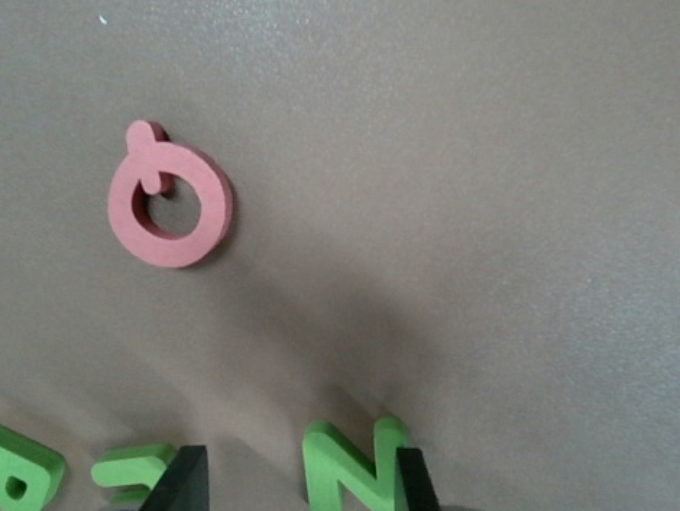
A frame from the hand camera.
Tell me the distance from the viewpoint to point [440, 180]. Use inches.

around 5.8 in

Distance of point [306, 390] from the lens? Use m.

around 0.162 m

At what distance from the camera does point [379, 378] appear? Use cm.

around 15.9 cm

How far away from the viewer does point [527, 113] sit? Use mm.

around 144 mm

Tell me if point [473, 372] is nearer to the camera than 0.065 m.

no

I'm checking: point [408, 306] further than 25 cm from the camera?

no

